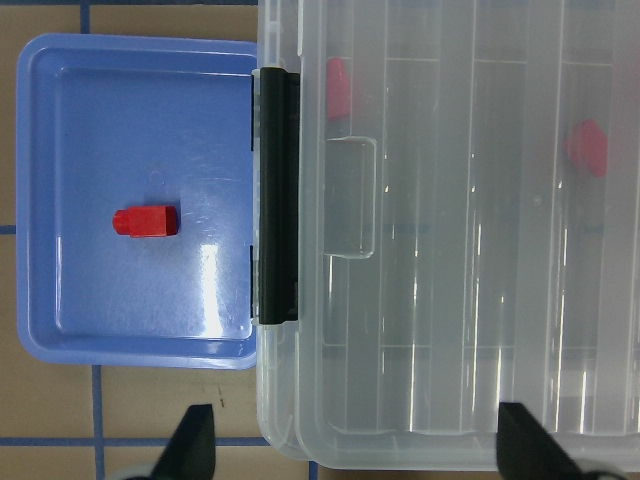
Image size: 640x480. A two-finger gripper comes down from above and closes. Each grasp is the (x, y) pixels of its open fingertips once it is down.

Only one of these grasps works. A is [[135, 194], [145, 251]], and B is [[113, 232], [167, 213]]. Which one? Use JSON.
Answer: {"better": "A", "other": "finger_hits_object"}

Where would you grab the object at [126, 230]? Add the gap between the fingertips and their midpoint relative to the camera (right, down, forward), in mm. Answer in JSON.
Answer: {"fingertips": [[147, 197], [149, 246]], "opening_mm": 52, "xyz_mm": [-185, -18, 487]}

